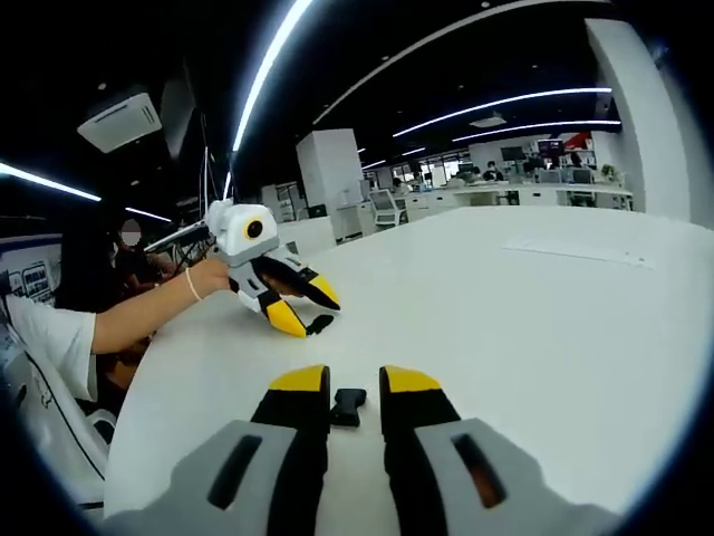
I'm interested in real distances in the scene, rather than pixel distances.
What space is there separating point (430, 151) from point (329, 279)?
5894 millimetres

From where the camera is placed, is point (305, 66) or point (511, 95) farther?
point (511, 95)

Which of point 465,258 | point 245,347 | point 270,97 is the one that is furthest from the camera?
point 270,97

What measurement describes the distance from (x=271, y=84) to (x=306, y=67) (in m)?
0.579

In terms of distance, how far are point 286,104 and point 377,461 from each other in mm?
4341

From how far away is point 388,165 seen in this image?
17.848ft

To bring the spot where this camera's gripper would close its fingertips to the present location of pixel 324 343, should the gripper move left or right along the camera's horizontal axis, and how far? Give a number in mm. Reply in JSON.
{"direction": "left", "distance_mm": 45}

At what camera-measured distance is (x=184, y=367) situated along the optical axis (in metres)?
0.205

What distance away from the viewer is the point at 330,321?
0.887 ft

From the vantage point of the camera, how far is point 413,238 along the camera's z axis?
22.39 inches

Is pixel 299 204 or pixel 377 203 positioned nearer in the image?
pixel 377 203

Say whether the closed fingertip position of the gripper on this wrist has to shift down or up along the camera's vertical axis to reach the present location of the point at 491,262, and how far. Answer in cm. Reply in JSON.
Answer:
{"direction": "up", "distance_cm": 5.9}

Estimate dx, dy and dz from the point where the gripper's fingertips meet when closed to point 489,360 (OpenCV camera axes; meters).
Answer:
(0.095, 0.021, 0.028)

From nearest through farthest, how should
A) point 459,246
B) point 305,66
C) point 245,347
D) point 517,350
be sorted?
point 517,350, point 245,347, point 459,246, point 305,66

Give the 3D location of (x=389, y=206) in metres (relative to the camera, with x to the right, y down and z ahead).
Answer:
(0.459, -0.820, 3.152)

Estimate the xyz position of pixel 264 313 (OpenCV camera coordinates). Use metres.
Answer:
(-0.101, 0.053, 0.242)

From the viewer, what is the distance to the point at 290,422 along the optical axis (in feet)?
0.212

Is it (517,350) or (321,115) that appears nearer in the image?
(517,350)

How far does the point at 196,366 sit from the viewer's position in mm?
208

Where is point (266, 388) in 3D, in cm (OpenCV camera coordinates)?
(-7.9, 10.8, 17.5)

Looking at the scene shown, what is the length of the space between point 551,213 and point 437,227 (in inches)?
15.26

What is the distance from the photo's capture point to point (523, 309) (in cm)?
19.8

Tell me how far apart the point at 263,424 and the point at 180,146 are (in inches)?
41.02

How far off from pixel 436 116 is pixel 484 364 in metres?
5.547

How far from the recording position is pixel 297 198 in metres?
5.443

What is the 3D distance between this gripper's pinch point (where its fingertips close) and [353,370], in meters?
0.069

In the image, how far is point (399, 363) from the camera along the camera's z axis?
0.183 m
